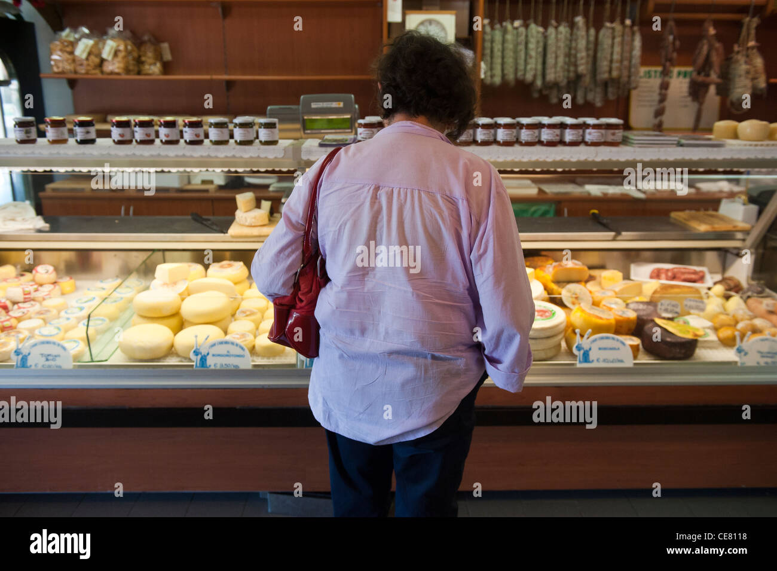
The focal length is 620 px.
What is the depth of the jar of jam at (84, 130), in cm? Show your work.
Opposite edges: (84, 117), (84, 144)
Physical span ≈ 10.4 cm
Span in pixels = 144 − 117 = 27 px
Depth = focal length × physical span ÷ span in pixels = 620 × 10.4 ÷ 27 = 238.8 cm
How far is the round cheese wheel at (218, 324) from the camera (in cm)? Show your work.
Opposite edges: (183, 327), (231, 322)
Physical span ≈ 20.7 cm
Span in pixels = √((231 − 183)² + (327 − 322)²) = 48 px
Depth = focal length × physical span ÷ span in pixels = 620 × 20.7 ÷ 48 = 267.4 cm
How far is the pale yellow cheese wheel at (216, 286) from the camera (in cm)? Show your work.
Opposite edges: (187, 286), (235, 289)
Physical span ≈ 21.2 cm
Span in pixels = √((235 − 187)² + (289 − 286)²) = 48 px
Depth = focal length × physical span ÷ span in pixels = 620 × 21.2 ÷ 48 = 273.8 cm
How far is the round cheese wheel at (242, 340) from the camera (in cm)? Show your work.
Opposite edges: (227, 334), (253, 350)
Physical span ≈ 12.1 cm
Span in pixels = √((253 − 227)² + (350 − 334)²) = 31 px
Depth = focal length × physical span ÷ span in pixels = 620 × 12.1 ÷ 31 = 242.0 cm
